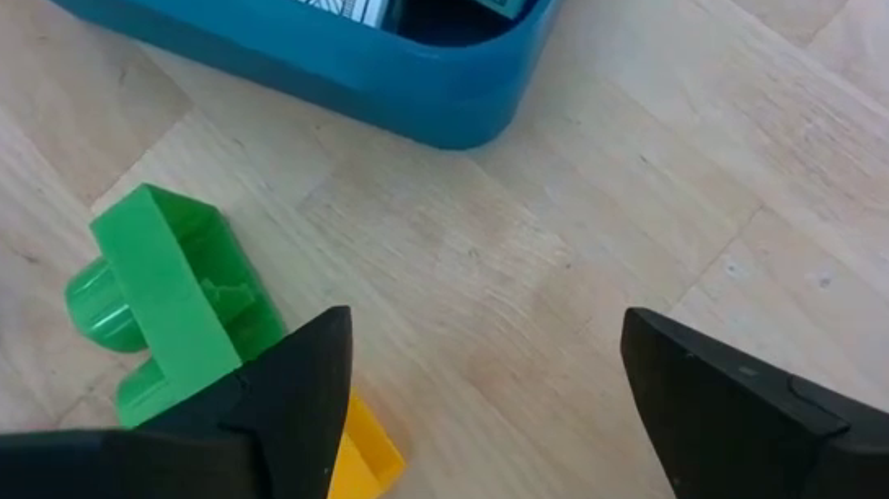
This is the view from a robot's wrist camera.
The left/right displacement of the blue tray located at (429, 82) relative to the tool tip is 0.5 inches to the left.
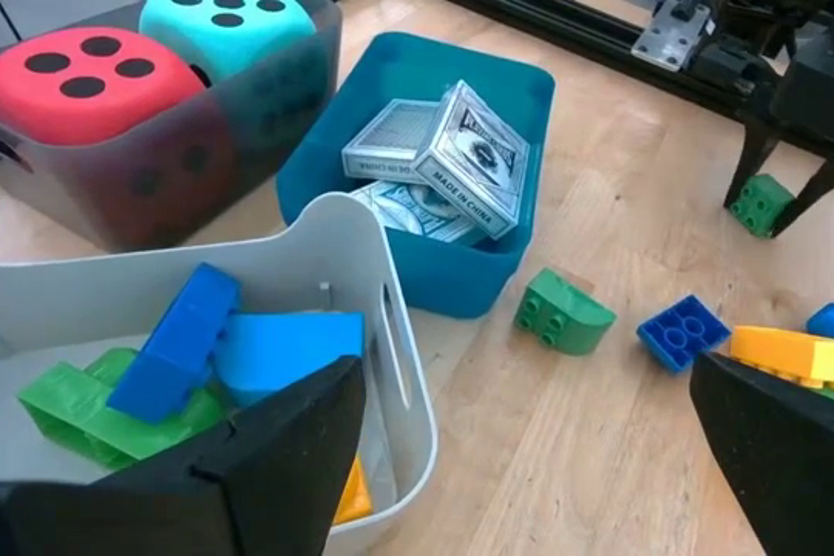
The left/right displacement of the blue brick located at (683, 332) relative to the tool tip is 4.1 inches to the right.
